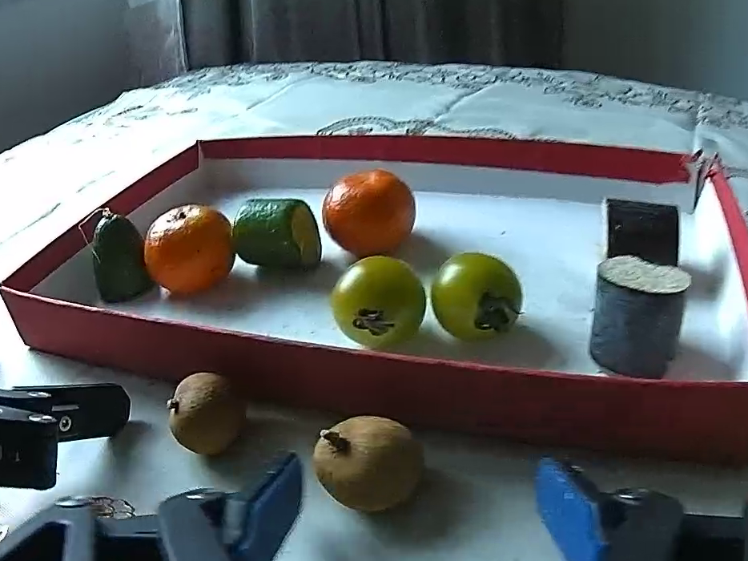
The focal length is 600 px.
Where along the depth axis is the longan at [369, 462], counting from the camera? 158mm.
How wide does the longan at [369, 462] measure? 30mm.
